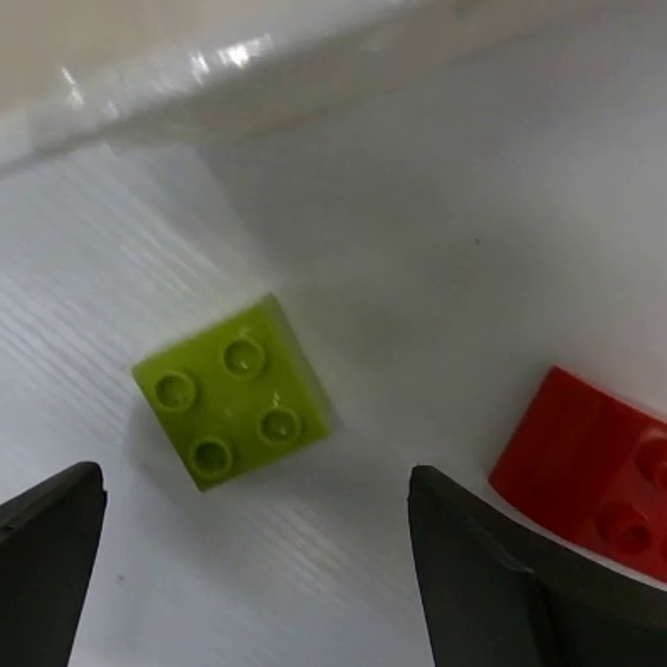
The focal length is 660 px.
Q: After rotating the picture a whole turn, is the red brick at (x=647, y=506) on the right or left of the loose lime green brick at (x=234, y=390)?
A: right
Q: If pixel rows were numbered from the bottom of the photo upward, which of the loose lime green brick at (x=234, y=390) or the red brick at (x=647, y=506) would sit on a higher-numbered row?
A: the loose lime green brick
Q: Suppose the picture is mirrored top-to-bottom. Is the loose lime green brick at (x=234, y=390) then to the right or left of the red brick at (x=647, y=506)?
A: left
Q: Sweeping your gaze up the frame from its lower edge, which would you notice first, the loose lime green brick at (x=234, y=390) or the red brick at (x=647, y=506)?
A: the red brick
